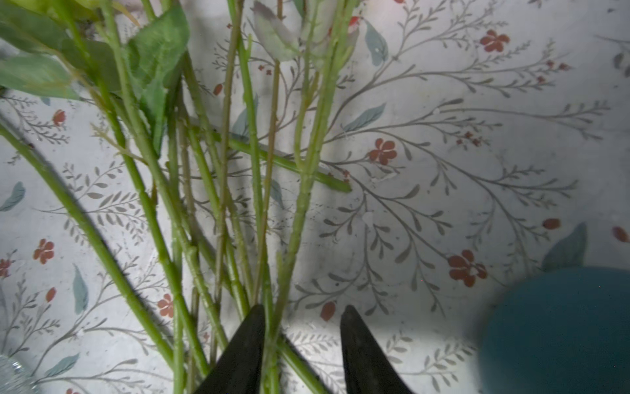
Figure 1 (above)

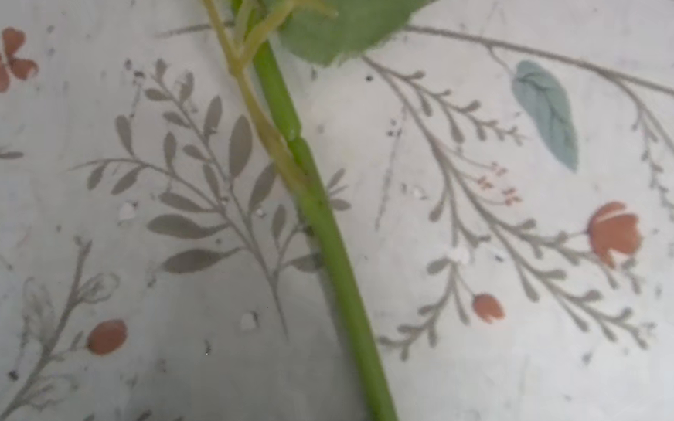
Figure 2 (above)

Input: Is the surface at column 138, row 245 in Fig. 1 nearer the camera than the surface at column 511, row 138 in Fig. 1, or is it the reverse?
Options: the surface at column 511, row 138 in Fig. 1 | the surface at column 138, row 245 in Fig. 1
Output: the surface at column 511, row 138 in Fig. 1
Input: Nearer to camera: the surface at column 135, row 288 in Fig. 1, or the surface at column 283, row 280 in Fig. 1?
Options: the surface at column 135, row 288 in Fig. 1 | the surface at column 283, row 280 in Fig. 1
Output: the surface at column 283, row 280 in Fig. 1
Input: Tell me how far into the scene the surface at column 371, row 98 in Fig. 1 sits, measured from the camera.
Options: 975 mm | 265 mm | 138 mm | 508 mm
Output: 138 mm
